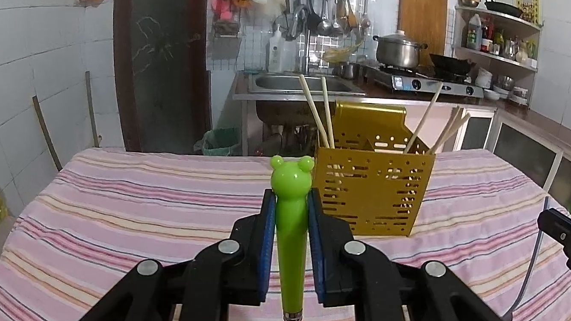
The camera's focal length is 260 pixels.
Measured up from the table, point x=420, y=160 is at 115 millimetres.
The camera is 257 millimetres above the table.
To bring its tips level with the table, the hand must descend 173 millimetres.
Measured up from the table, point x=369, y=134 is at 113 millimetres.
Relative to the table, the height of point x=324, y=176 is 85 millimetres.
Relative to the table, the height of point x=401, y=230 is 0 millimetres.
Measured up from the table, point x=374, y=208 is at 41 millimetres.
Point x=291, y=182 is 192 millimetres above the table.
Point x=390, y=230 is 0 millimetres above the table.
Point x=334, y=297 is 190 millimetres above the table.
